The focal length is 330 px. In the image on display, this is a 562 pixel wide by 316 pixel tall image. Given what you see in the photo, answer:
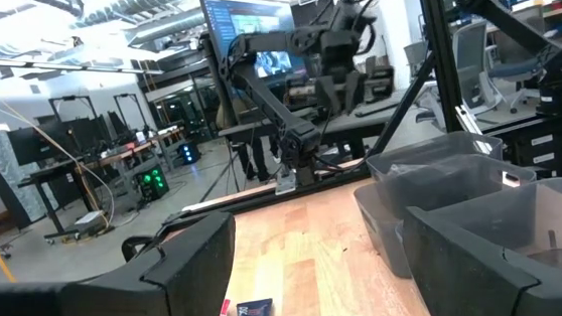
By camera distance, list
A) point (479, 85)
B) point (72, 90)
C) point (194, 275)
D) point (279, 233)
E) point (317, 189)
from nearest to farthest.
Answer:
1. point (194, 275)
2. point (279, 233)
3. point (317, 189)
4. point (479, 85)
5. point (72, 90)

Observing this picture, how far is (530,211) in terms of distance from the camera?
1.167 feet

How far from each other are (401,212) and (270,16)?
133.8 cm

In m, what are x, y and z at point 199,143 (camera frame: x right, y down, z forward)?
(-1.350, -0.243, 5.477)

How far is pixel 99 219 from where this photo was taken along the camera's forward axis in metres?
4.12

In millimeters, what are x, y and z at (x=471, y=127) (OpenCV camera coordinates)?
(406, -65, 681)

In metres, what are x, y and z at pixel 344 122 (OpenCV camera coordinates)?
(0.230, -0.128, 1.169)

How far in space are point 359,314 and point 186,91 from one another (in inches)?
211.82

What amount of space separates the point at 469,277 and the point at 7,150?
594.8cm

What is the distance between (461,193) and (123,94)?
556.3 cm

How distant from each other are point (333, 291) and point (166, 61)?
558.8 cm

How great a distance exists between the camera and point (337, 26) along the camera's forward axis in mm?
564

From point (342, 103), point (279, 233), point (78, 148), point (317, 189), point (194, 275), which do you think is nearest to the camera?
point (194, 275)

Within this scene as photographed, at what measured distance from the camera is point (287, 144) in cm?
77.0

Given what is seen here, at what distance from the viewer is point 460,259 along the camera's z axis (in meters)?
0.07

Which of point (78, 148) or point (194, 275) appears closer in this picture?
point (194, 275)

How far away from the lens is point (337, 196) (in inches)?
27.36

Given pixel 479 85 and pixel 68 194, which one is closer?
pixel 479 85

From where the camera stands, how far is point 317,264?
47.6 cm

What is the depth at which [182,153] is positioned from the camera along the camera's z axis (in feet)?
17.59

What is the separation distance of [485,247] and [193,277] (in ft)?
0.22

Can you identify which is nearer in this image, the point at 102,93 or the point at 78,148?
the point at 78,148

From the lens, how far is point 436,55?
2.278ft
